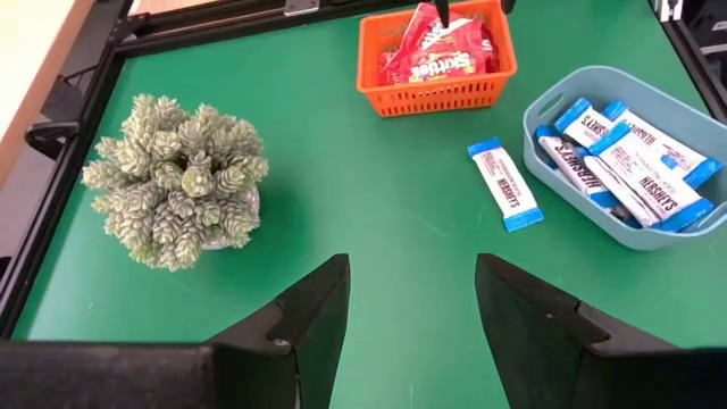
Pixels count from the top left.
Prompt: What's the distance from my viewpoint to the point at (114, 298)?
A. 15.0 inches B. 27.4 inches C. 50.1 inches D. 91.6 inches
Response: A.

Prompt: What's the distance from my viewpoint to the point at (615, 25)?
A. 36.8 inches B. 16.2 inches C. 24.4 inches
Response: B.

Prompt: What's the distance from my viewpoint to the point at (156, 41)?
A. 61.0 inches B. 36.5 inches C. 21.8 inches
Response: C.

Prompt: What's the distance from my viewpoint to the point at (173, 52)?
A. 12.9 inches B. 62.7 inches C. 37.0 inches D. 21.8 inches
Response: D.

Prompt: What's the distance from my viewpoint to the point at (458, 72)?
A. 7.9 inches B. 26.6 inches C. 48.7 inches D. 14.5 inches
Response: D.

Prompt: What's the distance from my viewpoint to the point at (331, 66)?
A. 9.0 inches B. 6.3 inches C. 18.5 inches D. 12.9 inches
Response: C.

